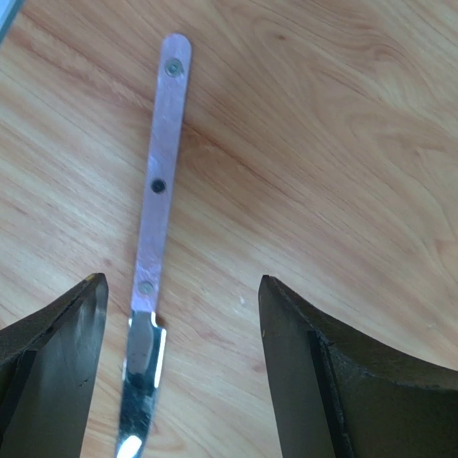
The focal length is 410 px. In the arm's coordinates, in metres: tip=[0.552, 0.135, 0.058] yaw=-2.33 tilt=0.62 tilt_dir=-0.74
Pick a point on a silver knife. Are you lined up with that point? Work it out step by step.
Silver knife: at (146, 334)
Going straight down, the gripper lands at: (185, 253)
Offset right in the picture ≈ -0.018 m
Offset up in the picture ≈ -0.042 m
Picture right, in the arm's axes = (cos(yaw), sin(yaw)) = (cos(-2.33), sin(-2.33)) = (-0.688, -0.725)
Picture up, in the arm's axes = (-sin(yaw), cos(yaw)) = (0.725, -0.688)
Move = offset right * picture right + offset up * picture up = -0.018 * (-0.688, -0.725) + (-0.042) * (0.725, -0.688) = (-0.018, 0.042) m
Target = tip + move = (0.552, 0.135) + (-0.018, 0.042) = (0.534, 0.177) m
Length of the move = sqrt((-0.018)^2 + 0.042^2) = 0.046 m
Lined up (within 0.02 m)? 0.046 >= 0.02, so no
